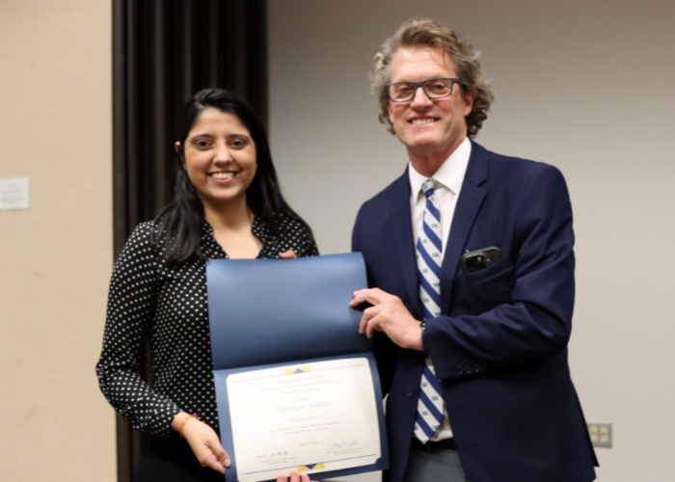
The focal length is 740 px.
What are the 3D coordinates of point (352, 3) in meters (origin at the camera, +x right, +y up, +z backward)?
(0.08, 1.22, -3.79)

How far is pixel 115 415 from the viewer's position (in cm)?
302

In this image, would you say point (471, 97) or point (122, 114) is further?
point (122, 114)

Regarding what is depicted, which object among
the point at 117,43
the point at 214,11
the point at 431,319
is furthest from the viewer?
the point at 214,11

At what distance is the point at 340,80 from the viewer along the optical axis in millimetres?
3822

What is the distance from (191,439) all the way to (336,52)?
8.82ft

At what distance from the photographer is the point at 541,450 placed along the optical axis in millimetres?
1504

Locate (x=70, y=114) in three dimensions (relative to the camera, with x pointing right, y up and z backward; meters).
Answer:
(-1.10, 0.52, -3.05)

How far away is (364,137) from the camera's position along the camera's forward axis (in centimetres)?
377

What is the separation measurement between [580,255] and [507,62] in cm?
97

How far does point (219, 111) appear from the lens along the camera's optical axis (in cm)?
180

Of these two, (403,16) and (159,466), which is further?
(403,16)

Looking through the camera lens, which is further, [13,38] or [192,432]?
[13,38]

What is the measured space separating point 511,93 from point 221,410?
244cm

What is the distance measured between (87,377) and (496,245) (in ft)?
6.90

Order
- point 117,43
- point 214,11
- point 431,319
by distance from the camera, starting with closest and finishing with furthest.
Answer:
point 431,319
point 117,43
point 214,11

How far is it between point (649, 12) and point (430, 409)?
2435 millimetres

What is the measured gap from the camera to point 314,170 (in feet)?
12.7

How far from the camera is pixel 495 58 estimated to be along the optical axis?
3500 mm

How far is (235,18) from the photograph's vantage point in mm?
3689

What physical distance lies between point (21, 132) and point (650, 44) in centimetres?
274

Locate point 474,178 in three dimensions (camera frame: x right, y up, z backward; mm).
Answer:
(300, 136, -1612)

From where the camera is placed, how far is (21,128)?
314 cm
